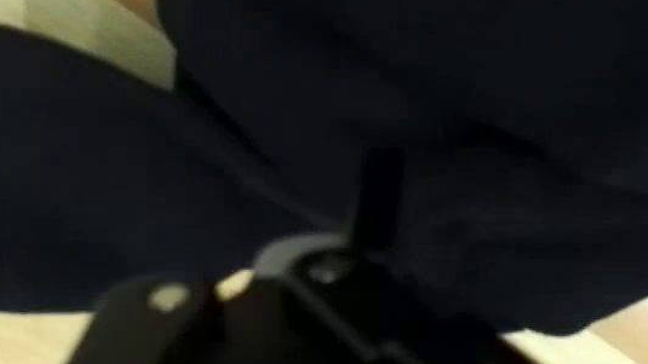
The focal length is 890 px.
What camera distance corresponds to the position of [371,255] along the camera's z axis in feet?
0.404

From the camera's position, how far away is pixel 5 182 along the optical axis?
1.051ft

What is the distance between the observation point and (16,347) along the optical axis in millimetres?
414

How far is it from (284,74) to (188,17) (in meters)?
0.032

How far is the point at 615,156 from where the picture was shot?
0.834 feet

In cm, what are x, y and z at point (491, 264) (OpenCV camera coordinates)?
(5.8, 2.9, 30.7)

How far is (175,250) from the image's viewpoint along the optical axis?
1.058ft

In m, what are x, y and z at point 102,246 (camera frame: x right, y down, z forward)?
(-0.074, 0.021, 0.327)

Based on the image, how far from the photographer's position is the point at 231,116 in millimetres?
280

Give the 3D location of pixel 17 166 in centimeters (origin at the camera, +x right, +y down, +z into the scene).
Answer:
(-9.9, -0.6, 31.6)

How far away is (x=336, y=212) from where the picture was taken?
28.5 cm

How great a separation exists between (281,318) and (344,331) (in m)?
0.012

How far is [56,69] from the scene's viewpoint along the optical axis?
0.292 meters

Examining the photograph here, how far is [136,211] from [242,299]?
20.2cm

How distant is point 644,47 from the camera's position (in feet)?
0.774
